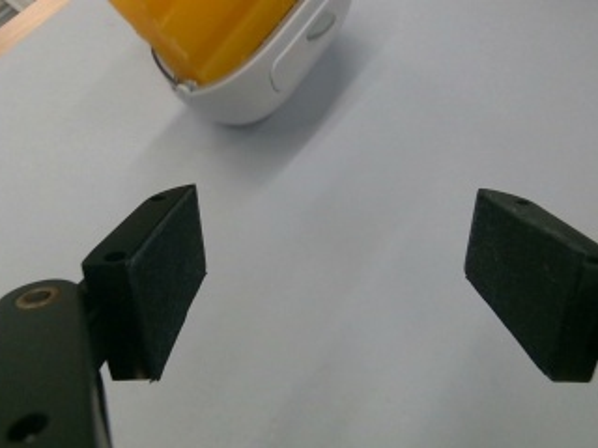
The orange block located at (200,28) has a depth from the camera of 20.4 centimeters.
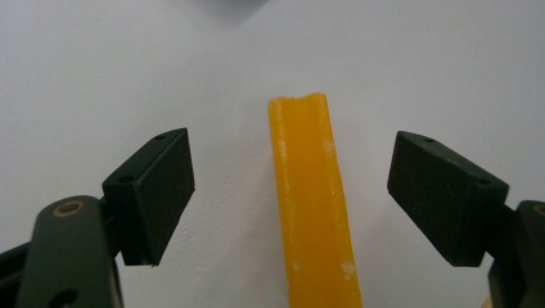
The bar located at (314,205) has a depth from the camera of 12.6 centimeters.
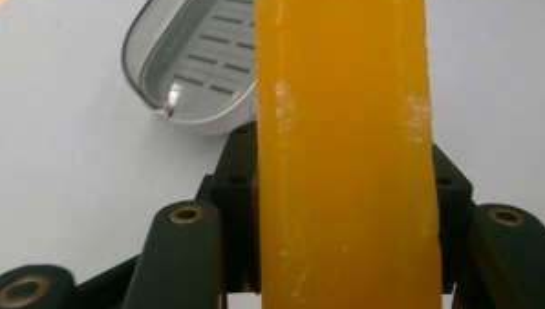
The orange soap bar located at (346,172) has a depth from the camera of 7.6 centimeters.
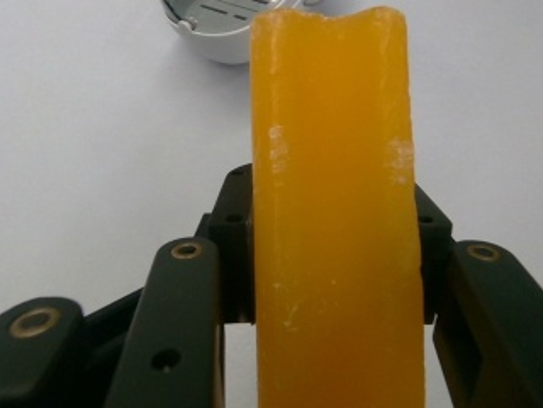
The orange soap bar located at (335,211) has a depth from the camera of 7.6 centimeters.
